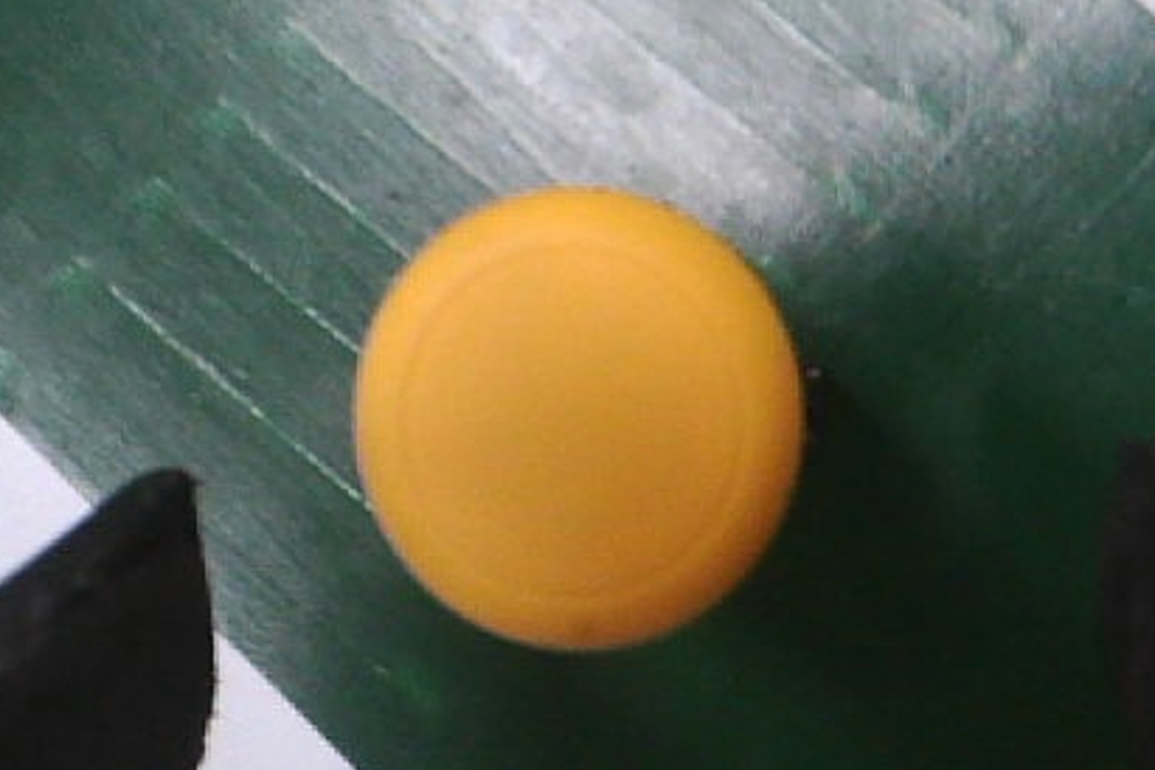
How wide is the yellow button at column 583, row 408, for grasping purposes? Roughly is fine.
From the image, the width of the yellow button at column 583, row 408 is estimated at 38 mm.
I want to know how far the yellow button at column 583, row 408 is from the camera. Roughly is fine.
The camera depth at the yellow button at column 583, row 408 is 114 mm.
